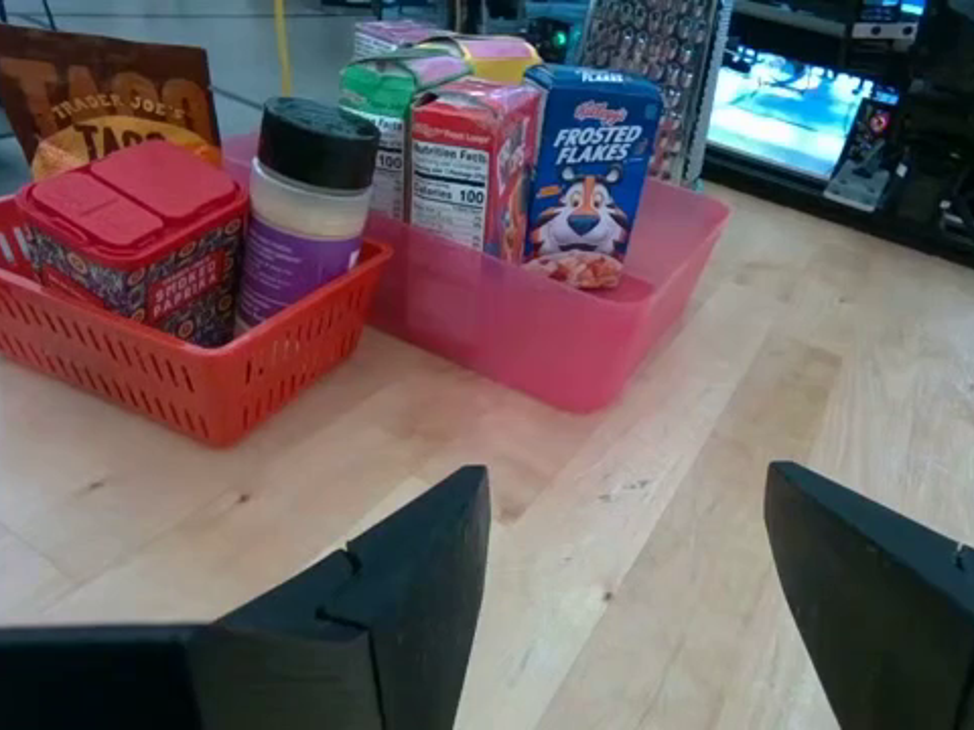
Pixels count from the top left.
How much up or down, in tool terms, separates the jaws' aim from the green box at (380, 100)? A rough figure will do. Reply in plain English. -> Relative to where the jaws point in the wrist view, the green box at (380, 100) is 7 cm up.
How much up or down, in tool terms, separates the jaws' aim from the red can at (128, 240)? A rough figure will do. Reply in plain English. -> Relative to where the jaws point in the wrist view, the red can at (128, 240) is 2 cm up.
Follow the gripper's pointing line: does it get within 5 cm of the dark-capped shaker at (307, 213)? Answer yes or no. -> No.
How far do the fingertips need to slide left or right to match up with the pink bin at (516, 349)? A rough figure will do. Reply in plain English. -> Centering the tool tip on the pink bin at (516, 349) calls for a sideways translation of 3 cm left.
How far ahead of the fingertips, in the direction they point, is the red bin at (132, 370)? A rough figure will do. Reply in plain English. -> Along the tool axis, the red bin at (132, 370) sits beyond the tool tip by 13 cm.
Gripper needs to go left or right to reach the green box at (380, 100)? Reply in plain English. -> The green box at (380, 100) is positioned to the gripper's left.
